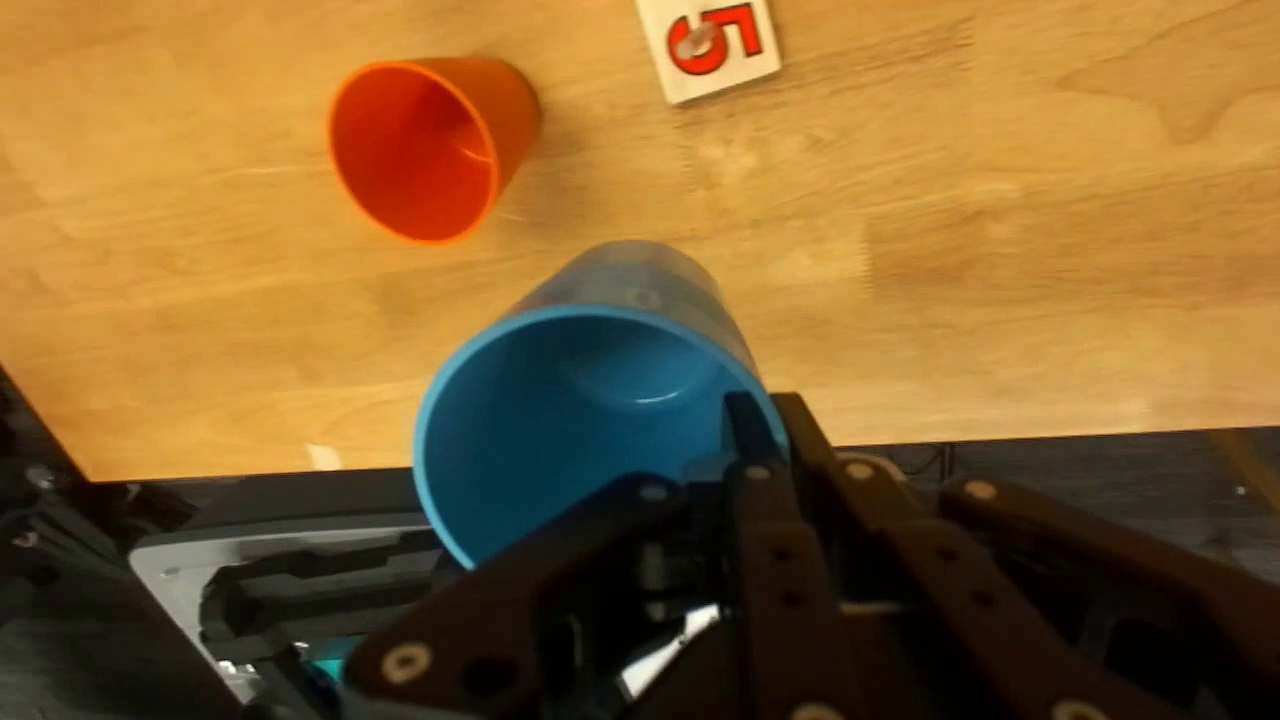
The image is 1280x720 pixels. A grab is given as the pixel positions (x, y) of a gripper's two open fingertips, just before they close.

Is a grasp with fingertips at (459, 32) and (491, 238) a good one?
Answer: Yes

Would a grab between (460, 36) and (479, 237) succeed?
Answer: Yes

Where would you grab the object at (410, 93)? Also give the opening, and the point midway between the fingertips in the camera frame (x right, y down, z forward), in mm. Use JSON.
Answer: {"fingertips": [[379, 45], [496, 228]], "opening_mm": 90, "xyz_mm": [-90, -100, 328]}

